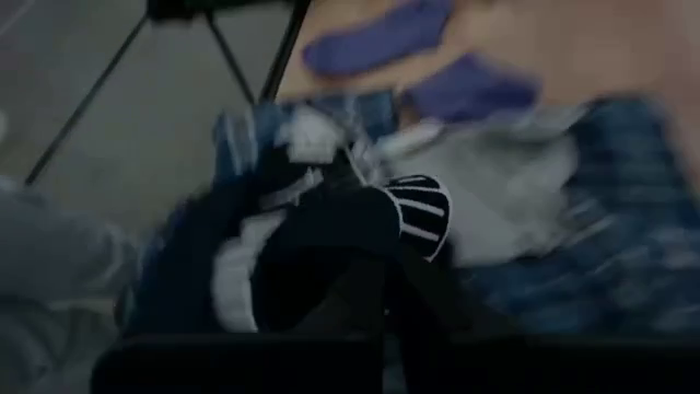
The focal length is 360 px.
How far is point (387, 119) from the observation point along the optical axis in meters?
0.307

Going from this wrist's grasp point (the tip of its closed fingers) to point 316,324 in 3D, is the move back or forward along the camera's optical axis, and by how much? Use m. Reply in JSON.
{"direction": "back", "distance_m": 0.050}

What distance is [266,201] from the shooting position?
198 mm

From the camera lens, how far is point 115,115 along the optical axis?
1936mm

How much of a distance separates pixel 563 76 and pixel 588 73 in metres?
0.019

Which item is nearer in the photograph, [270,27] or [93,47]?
[270,27]

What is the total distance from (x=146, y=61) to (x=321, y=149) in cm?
242.6

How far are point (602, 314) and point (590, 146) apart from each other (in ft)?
0.444

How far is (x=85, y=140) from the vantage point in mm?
1890

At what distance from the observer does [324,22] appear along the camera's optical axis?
1.466 feet

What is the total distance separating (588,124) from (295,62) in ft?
1.014

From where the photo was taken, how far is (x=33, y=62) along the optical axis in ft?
8.225

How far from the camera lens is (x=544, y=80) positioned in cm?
31.0

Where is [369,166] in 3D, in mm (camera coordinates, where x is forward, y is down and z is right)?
(227, -20, 10)

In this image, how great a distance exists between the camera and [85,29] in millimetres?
2567

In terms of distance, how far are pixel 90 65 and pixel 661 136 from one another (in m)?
2.921

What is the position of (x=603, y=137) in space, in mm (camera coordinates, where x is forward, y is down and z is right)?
(250, -44, 178)

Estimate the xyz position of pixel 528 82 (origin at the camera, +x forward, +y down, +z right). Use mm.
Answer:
(280, -92, 140)

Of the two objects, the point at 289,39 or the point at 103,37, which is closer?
the point at 289,39

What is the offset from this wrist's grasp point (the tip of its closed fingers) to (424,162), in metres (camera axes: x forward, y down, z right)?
(0.114, -0.041, 0.035)

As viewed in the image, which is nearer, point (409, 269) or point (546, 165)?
point (409, 269)

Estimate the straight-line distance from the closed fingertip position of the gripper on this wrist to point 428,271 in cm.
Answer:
2.6

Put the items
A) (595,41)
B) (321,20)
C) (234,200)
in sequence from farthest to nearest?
(321,20) > (595,41) > (234,200)

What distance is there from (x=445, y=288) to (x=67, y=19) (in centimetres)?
377.1

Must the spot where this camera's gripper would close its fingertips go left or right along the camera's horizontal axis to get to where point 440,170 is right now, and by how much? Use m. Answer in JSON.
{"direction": "right", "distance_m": 0.043}

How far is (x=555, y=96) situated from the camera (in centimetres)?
29.8

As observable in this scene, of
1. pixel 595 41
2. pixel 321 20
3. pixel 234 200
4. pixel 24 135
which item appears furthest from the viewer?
pixel 24 135
